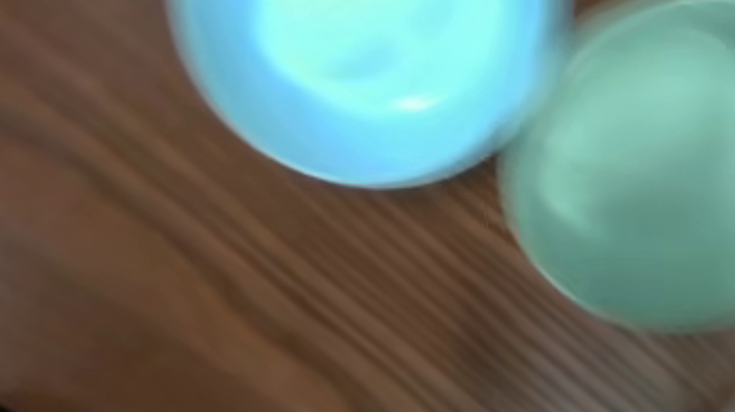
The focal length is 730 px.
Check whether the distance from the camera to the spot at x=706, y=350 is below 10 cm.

No.

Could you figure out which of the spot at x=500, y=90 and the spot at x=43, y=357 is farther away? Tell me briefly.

I think the spot at x=43, y=357.

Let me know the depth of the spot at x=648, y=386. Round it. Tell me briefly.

Depth: 31 cm.

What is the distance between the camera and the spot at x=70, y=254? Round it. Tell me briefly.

The spot at x=70, y=254 sits about 33 cm away.

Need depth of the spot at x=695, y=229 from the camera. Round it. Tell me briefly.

Somewhere near 28 cm.

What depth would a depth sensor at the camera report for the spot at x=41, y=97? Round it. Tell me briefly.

I'd estimate 31 cm.

